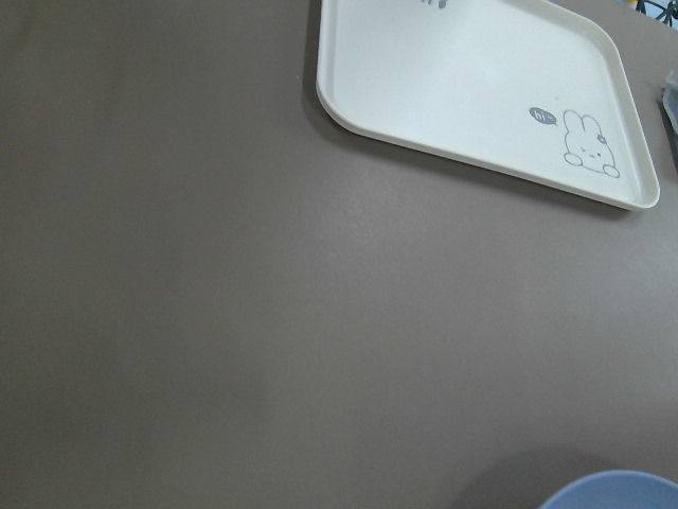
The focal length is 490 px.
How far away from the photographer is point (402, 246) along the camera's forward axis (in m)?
0.32

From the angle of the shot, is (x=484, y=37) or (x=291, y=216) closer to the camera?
(x=291, y=216)

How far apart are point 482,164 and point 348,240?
0.422 feet

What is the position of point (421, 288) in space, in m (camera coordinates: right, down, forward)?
(0.051, 0.020, 0.308)

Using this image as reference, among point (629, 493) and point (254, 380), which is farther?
point (629, 493)

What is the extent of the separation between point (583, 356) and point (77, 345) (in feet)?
1.00

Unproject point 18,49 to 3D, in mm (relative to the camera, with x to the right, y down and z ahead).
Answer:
(-181, -118, 277)

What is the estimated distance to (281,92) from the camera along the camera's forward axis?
13.07 inches

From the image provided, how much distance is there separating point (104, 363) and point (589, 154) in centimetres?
40.2

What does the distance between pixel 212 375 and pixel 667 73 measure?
0.58 m

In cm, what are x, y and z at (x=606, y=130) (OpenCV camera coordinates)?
(24.3, -11.5, 44.8)

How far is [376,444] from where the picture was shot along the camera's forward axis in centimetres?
25.8

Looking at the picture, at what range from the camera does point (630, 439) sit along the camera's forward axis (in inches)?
12.50

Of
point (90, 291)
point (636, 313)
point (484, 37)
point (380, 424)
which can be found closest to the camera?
point (90, 291)

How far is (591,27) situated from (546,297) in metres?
0.33

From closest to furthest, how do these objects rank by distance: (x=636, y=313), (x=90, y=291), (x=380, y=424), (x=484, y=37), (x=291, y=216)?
(x=90, y=291) → (x=380, y=424) → (x=291, y=216) → (x=636, y=313) → (x=484, y=37)

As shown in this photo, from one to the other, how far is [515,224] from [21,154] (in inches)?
12.29

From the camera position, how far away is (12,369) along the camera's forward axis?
0.703 feet

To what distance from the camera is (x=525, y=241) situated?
0.36m

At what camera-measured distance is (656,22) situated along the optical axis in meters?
0.58

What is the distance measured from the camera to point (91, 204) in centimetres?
25.6

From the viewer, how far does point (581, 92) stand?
0.46 meters

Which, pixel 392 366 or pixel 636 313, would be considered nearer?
pixel 392 366
